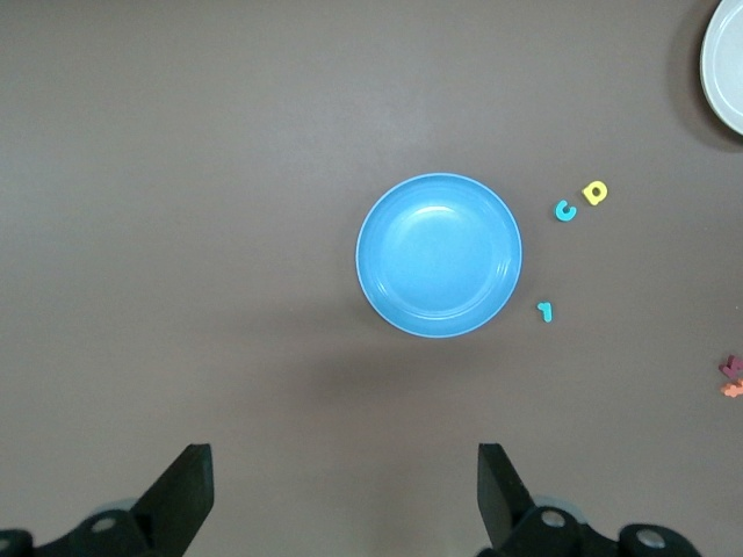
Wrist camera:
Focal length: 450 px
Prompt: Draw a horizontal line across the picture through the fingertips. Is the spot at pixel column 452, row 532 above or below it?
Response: below

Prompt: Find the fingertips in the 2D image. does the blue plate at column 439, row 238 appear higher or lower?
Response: higher

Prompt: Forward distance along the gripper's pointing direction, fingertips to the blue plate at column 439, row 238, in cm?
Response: 39.6 centimetres

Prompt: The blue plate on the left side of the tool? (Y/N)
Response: N

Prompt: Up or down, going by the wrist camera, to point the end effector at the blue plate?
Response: up

